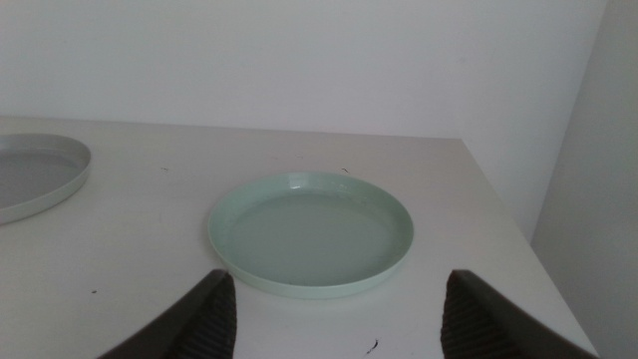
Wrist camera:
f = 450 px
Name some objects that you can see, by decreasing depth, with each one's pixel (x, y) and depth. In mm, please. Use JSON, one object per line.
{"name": "gray plate", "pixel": [38, 172], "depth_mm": 504}
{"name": "light green plate", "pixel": [306, 234], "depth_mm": 423}

